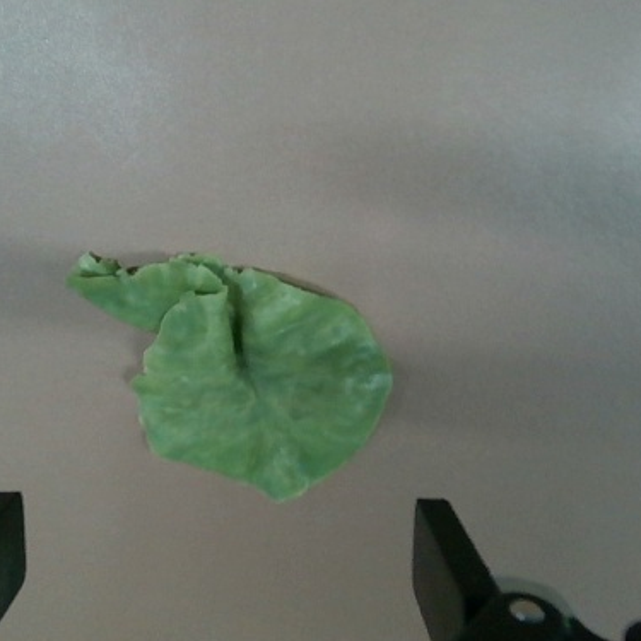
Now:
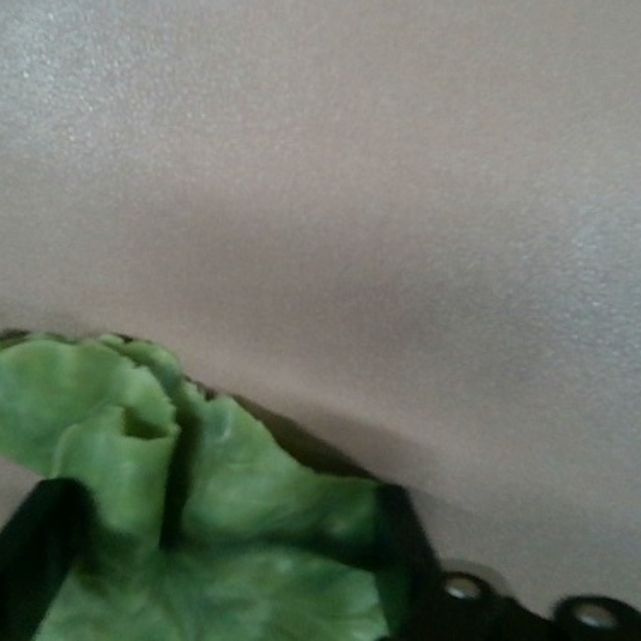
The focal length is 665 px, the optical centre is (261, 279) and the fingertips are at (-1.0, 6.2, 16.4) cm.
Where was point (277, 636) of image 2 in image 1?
[305, 389]
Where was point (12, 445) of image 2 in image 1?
[146, 322]
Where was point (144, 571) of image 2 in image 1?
[228, 362]
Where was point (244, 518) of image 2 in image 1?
[273, 327]
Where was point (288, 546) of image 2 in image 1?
[303, 338]
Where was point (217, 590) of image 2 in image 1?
[270, 370]
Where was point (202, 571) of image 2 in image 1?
[259, 362]
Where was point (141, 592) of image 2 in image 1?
[230, 373]
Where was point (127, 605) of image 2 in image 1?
[224, 382]
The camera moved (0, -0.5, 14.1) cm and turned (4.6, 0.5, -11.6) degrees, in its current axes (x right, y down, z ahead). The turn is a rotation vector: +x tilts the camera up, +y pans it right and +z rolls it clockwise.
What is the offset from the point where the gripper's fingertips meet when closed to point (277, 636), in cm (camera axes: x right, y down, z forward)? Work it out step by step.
In image 1: (305, 389)
Lens distortion: small
With the camera's turn undone = (305, 389) rotated by (-4.6, -0.5, 11.6) degrees = (271, 450)
Disparity in y = 450 − 636 = -186 px
Pixels from centre = 450 − 279 = 171 px
Depth = (focal length × move down − pixels from centre × move ahead) ÷ disparity = (665 × (-0.5) − 171 × 14.1) ÷ (-186) = (-332.5 − 2411.1) ÷ (-186) = -2743.6 ÷ (-186) = 14.8 cm
Right of the camera = (x − centre x) × depth ÷ focal length = (277 − 261) × 14.8 ÷ 665 = 0.4 cm
Down from the camera = (y − centre y) × depth ÷ focal length = (636 − 279) × 14.8 ÷ 665 = 7.9 cm
From the fingertips = (right, down, depth) − fingertips = (0.4, 7.9, 14.8) − (-1.0, 6.2, 16.4) = (1.4, 1.7, -1.6) cm
Would the fingertips close on that exact spot? maybe
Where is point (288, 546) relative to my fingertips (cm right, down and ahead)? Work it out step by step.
In image 1: (303, 338)
Lens distortion: small
With the camera's turn undone = (303, 338) rotated by (-4.6, -0.5, 11.6) degrees = (279, 399)
Disparity in y = 399 − 546 = -147 px
Pixels from centre = 399 − 279 = 120 px
Depth = (focal length × move down − pixels from centre × move ahead) ÷ disparity = (665 × (-0.5) − 120 × 14.1) ÷ (-147) = (-332.5 − 1692) ÷ (-147) = -2024.5 ÷ (-147) = 13.8 cm
Right of the camera = (x − centre x) × depth ÷ focal length = (288 − 261) × 13.8 ÷ 665 = 0.6 cm
Down from the camera = (y − centre y) × depth ÷ focal length = (546 − 279) × 13.8 ÷ 665 = 5.5 cm
From the fingertips = (right, down, depth) − fingertips = (0.6, 5.5, 13.8) − (-1.0, 6.2, 16.4) = (1.6, -0.7, -2.6) cm
Would the fingertips close on that exact spot? maybe
